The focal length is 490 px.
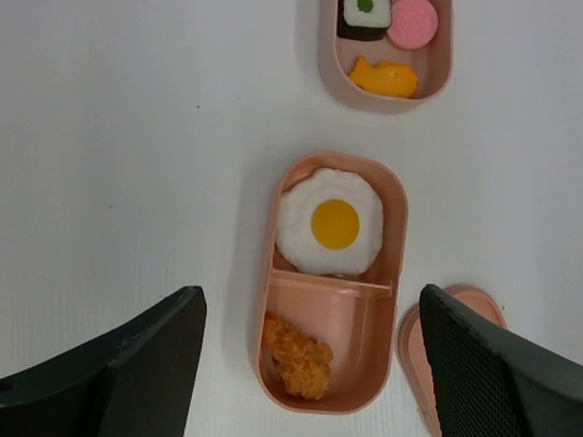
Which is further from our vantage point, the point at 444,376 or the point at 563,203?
the point at 563,203

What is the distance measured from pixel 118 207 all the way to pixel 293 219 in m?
0.130

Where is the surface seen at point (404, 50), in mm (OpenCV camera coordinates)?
(96, -143, 416)

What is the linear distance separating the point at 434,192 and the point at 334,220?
10.2 centimetres

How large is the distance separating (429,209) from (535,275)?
122 mm

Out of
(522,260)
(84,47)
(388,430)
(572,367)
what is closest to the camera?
(572,367)

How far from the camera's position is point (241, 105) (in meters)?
0.389

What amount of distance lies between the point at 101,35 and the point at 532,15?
38.7 cm

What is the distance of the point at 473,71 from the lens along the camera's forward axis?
0.440 m

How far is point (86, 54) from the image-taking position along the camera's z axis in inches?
14.40

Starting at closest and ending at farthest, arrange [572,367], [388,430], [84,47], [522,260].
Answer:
[572,367]
[84,47]
[388,430]
[522,260]

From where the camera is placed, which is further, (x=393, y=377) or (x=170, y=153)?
(x=393, y=377)

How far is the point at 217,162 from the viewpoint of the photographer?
38.1 centimetres

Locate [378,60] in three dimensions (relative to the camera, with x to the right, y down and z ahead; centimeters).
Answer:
(7.3, -13.3, 41.2)

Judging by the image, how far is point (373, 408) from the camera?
15.47 inches

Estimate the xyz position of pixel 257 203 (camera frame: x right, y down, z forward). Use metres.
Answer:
(-0.027, -0.012, 0.385)

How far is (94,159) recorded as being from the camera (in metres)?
0.361

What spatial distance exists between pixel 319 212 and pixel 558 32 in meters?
0.306

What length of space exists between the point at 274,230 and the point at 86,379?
0.289 m

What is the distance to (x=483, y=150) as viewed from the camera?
436 mm

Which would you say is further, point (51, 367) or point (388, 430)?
point (388, 430)

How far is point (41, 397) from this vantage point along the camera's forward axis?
68 mm

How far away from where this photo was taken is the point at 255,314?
1.238ft
